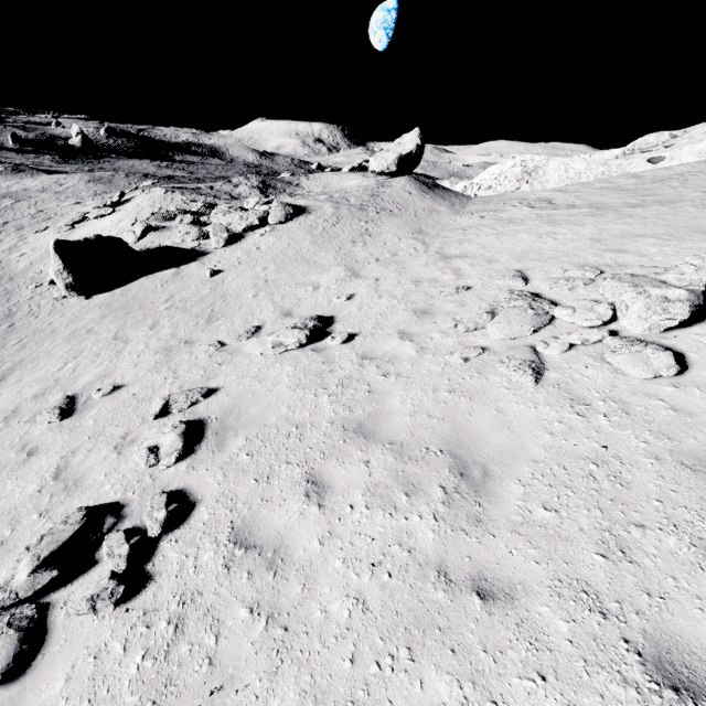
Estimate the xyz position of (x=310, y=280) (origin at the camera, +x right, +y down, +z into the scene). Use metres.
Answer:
(-1.49, -2.53, 12.38)

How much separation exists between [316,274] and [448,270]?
4724mm

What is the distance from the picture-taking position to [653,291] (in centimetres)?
610

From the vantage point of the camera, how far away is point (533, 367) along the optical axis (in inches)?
229

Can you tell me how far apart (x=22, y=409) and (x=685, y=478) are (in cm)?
1256

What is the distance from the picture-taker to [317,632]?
3.45 m

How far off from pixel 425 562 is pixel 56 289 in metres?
19.1

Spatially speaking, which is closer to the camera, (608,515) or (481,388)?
(608,515)

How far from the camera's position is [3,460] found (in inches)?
276

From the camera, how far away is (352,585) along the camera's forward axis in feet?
12.3

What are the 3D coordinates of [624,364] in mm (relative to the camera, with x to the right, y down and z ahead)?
(4107, 175, 5332)

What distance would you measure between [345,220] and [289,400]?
13.2 m

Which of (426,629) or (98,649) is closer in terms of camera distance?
(426,629)

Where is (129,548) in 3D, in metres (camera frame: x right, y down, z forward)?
(-2.87, 2.52, 4.54)

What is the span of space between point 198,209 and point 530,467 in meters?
20.7

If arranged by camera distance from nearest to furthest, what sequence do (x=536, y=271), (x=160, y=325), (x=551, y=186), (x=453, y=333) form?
1. (x=453, y=333)
2. (x=536, y=271)
3. (x=160, y=325)
4. (x=551, y=186)

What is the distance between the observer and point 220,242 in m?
16.6

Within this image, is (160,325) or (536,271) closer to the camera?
(536,271)

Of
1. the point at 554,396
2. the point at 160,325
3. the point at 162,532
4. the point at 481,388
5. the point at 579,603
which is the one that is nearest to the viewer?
the point at 579,603

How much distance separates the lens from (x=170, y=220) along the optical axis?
19594mm

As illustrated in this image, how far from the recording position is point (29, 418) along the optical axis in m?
8.17

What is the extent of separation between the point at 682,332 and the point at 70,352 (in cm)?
1506

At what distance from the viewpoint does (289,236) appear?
16.5 metres
